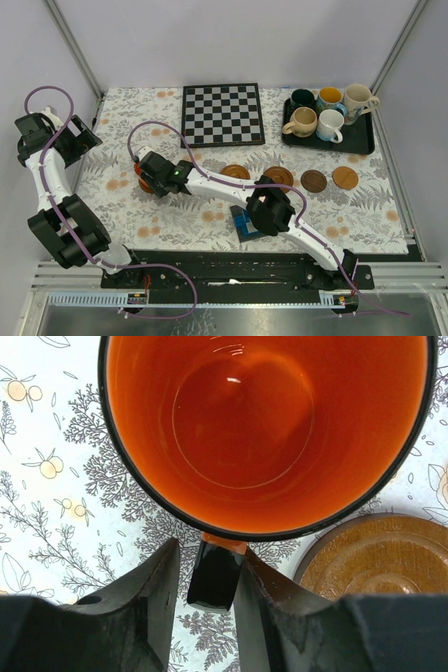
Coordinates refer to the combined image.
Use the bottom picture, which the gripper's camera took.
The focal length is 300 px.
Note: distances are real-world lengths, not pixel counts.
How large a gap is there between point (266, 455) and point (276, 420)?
1.9 centimetres

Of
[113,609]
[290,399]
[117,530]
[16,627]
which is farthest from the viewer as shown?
[117,530]

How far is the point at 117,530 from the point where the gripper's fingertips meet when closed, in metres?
0.06

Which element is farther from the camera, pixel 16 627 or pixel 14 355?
pixel 14 355

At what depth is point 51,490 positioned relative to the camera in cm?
17.4

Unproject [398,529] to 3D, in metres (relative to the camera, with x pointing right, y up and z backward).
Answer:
(0.095, -0.014, -0.171)

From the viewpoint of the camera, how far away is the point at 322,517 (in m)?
0.09

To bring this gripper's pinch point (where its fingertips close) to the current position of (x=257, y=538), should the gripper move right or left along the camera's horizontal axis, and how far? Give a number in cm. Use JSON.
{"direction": "right", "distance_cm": 1.9}

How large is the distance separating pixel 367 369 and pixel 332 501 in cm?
4.6

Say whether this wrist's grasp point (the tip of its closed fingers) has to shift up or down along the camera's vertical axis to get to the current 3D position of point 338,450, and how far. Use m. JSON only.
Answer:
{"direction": "up", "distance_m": 0.040}

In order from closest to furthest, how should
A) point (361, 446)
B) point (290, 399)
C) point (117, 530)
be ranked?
point (361, 446), point (290, 399), point (117, 530)

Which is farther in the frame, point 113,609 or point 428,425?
point 428,425

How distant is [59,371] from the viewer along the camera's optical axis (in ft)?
0.54

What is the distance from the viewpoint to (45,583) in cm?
18.2

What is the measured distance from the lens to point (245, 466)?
16.1 cm

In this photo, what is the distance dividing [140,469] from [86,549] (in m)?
0.12

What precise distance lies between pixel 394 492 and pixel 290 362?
94 millimetres

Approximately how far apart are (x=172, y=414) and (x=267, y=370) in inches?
2.11

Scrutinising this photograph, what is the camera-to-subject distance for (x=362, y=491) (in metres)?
0.08

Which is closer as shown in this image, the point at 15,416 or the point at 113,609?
the point at 113,609

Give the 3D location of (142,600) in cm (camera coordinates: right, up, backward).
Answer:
(-2.0, -2.4, -7.3)

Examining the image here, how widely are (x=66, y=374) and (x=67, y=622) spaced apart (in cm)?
17.0

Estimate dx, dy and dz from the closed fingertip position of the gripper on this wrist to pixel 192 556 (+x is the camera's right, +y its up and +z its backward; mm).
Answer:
(-9, -11, -32)

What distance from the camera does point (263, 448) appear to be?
0.16 m

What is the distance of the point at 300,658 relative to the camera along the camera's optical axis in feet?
0.17

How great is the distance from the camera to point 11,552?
0.586ft

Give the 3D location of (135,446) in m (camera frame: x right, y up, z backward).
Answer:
(-0.025, 0.016, -0.083)
